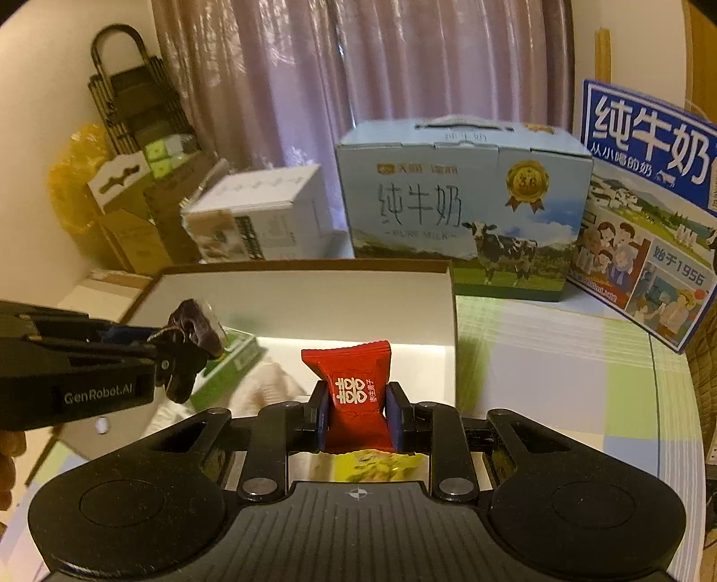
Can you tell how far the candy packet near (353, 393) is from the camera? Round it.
Approximately 0.13 m.
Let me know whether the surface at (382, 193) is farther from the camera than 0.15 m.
Yes.
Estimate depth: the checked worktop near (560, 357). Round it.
Approximately 0.33 m.
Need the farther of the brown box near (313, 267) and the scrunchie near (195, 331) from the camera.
The brown box.
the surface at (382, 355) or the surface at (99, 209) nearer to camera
The surface at (382, 355).
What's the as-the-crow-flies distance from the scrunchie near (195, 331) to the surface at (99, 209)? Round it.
Approximately 1.36 m.
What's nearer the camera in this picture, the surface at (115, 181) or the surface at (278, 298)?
The surface at (278, 298).
